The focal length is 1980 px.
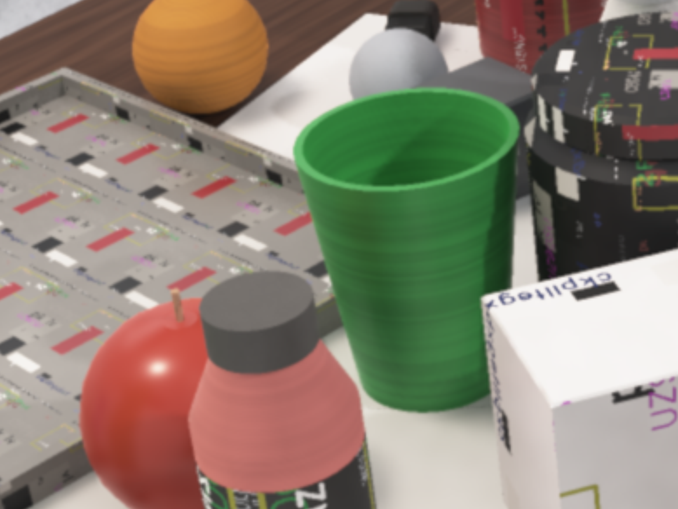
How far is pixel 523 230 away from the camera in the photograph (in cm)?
75.6

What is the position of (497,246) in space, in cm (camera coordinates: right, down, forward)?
(5.1, -0.2, 63.3)

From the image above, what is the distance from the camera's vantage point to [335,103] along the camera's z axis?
2.878ft

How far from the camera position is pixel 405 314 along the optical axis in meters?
0.634

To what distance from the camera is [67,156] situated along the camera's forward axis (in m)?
0.857

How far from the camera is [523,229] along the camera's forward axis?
75.7cm

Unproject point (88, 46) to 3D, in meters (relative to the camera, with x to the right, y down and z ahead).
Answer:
(-0.123, -0.102, 0.972)

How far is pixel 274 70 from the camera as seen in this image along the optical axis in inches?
36.18

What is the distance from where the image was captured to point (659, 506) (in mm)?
545

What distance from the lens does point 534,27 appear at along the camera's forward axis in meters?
0.852

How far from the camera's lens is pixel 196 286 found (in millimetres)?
744
